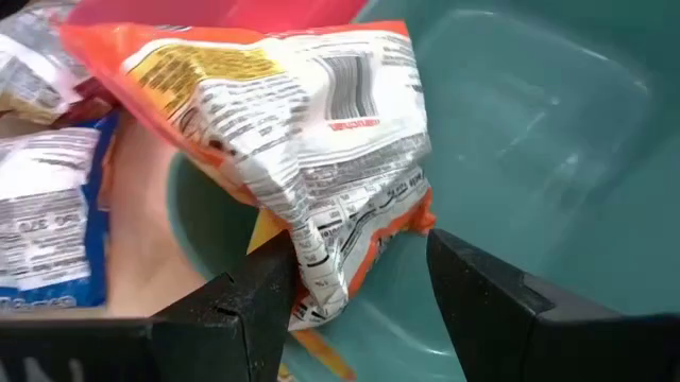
Quick one: lateral offset from the jaws to the orange Maruchan packet at [289, 109]? Reply in plain English.
=> The off-center distance of the orange Maruchan packet at [289, 109] from the gripper centerline is 23 millimeters to the left.
In the gripper's frame of reference, is the orange Maruchan packet at [289, 109] up or down from the jaws' axis, and how much? Reply in plain English.
=> In the tool frame, the up-or-down offset from the tool line to the orange Maruchan packet at [289, 109] is 44 millimeters up.
How far is the bin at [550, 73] from where the fingertips are? Reply in plain English.
=> The distance separating the bin from the fingertips is 144 millimeters.
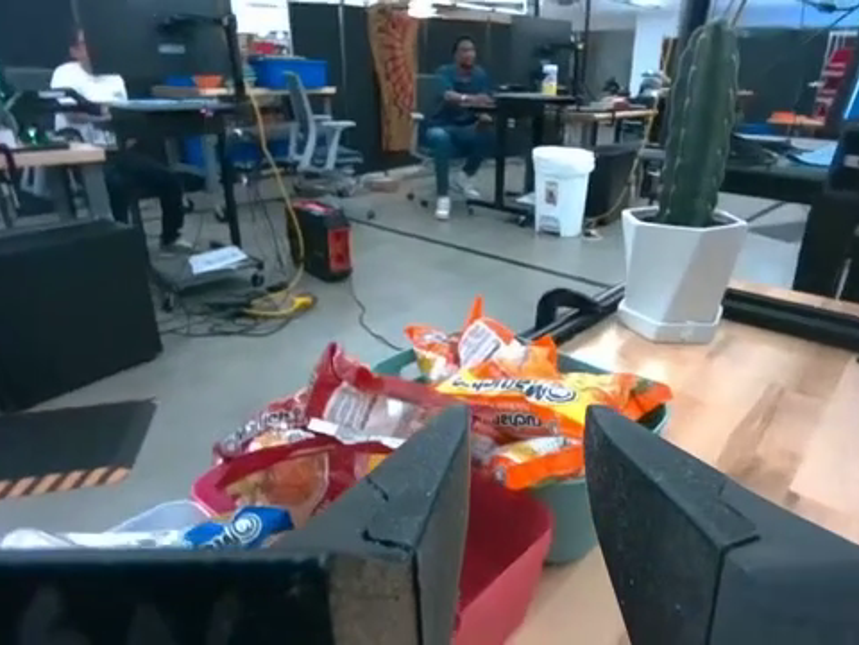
Quick one: lateral offset from the jaws to the blue packet? Reply in plain English.
=> The off-center distance of the blue packet from the gripper centerline is 112 millimeters to the left.
In the gripper's frame of reference, is the blue packet up or down from the jaws' axis, and how much? Reply in plain English.
=> In the tool frame, the up-or-down offset from the tool line to the blue packet is 121 millimeters down.
